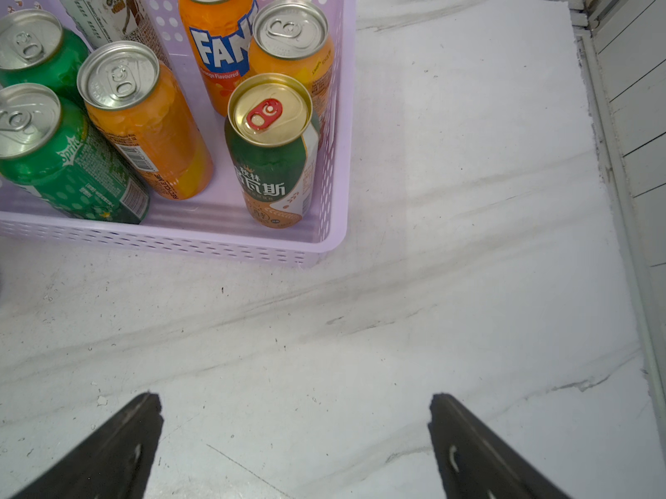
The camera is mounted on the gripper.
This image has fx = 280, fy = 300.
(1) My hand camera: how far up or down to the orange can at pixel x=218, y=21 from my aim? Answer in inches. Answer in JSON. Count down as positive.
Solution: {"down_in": -5.4}
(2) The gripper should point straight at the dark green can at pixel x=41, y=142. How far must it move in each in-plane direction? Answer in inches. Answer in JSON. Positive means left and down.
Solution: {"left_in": 6.2, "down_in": -2.6}
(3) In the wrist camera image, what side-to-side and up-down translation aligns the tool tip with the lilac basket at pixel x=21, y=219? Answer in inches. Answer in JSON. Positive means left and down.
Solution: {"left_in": 7.6, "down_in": -0.7}
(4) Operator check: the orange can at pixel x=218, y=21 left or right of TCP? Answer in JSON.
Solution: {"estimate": "left"}
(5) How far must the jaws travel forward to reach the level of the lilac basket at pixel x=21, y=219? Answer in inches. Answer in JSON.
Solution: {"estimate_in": 4.7}
